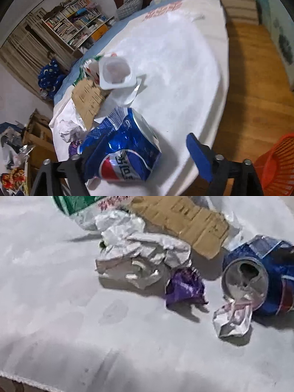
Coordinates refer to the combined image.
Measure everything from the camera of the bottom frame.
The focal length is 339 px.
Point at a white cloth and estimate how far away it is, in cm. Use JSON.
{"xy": [10, 286], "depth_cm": 34.5}
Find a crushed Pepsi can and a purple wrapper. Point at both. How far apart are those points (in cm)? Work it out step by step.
Crushed Pepsi can: pixel (269, 278), depth ≈ 30.2 cm
Purple wrapper: pixel (184, 289), depth ≈ 30.5 cm
Difference in the image plane ≈ 8.3 cm
Depth difference = 30.5 - 30.2 = 0.3 cm
Total distance = sqrt(difference in the image plane^2 + depth difference^2) = sqrt(8.3^2 + 0.3^2) = 8.3 cm
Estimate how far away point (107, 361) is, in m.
0.27
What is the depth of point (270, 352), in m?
0.30
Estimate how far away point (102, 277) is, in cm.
34.7
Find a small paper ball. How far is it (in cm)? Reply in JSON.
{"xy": [231, 322], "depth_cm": 29.6}
